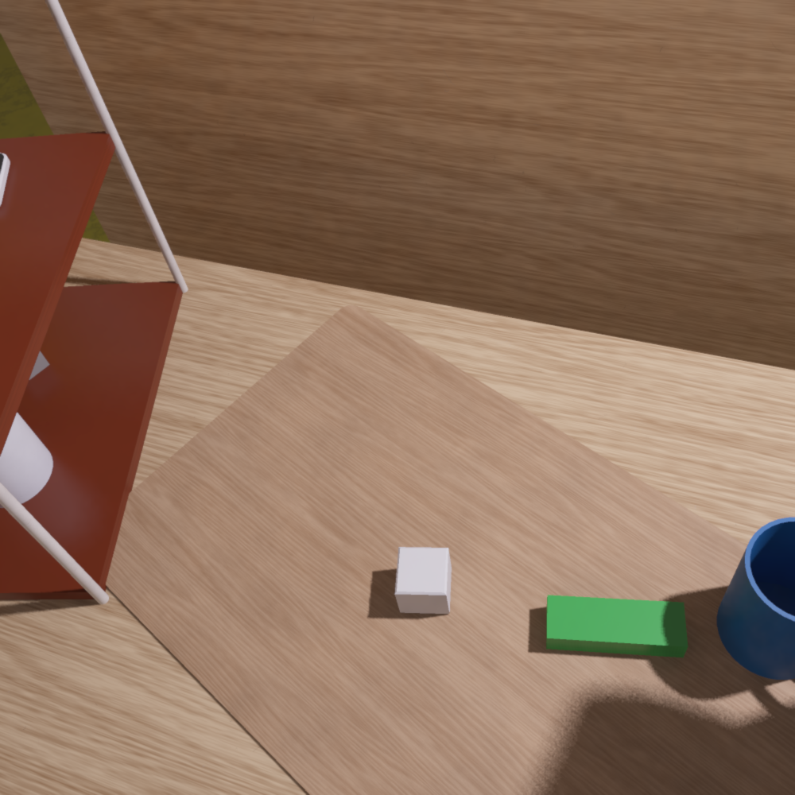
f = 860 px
the block @ (616, 626) depth value - 61 cm.
which nearer the point at (419, 292) vs the cube @ (423, 580) - The cube @ (423, 580).
the point at (583, 433) depth value - 73 cm.
d(the cube @ (423, 580), the block @ (616, 626)) - 14 cm.
the point at (777, 622) / the point at (583, 433) distance - 24 cm.
the point at (68, 304) z distance from camera - 88 cm.
closer to viewer the point at (777, 622) vs the point at (83, 269) - The point at (777, 622).
the point at (114, 349) distance from viewpoint - 84 cm.
